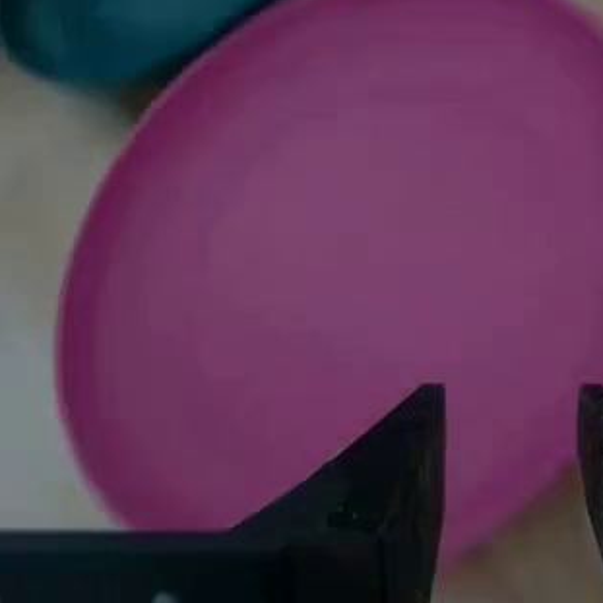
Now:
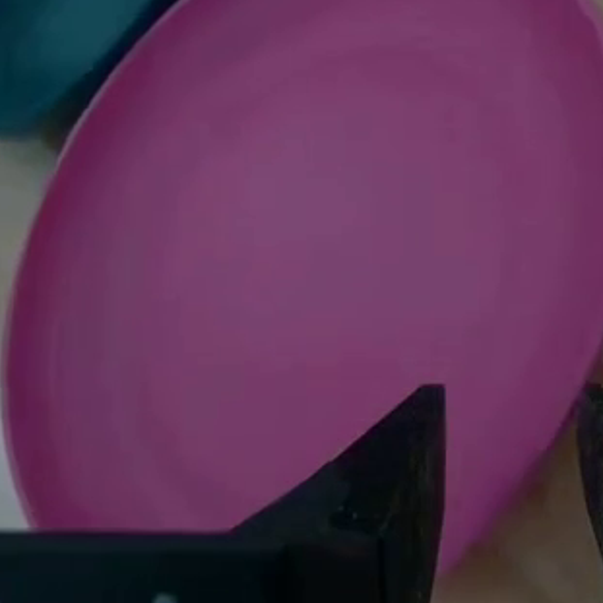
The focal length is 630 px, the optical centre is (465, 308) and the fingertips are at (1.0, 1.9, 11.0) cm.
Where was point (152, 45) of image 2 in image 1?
[237, 46]
